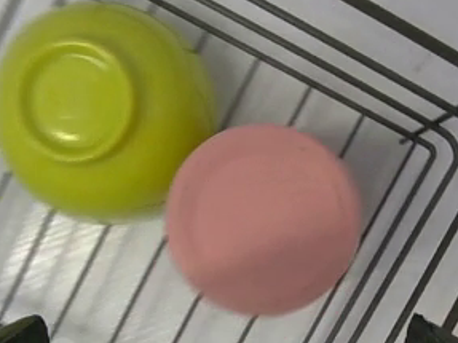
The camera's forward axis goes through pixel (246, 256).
<question>Estimate the offset from the camera to the cup in inches, expressed along x forward, y left, z up.</question>
<answer>(7.6, -0.2, 0.5)</answer>
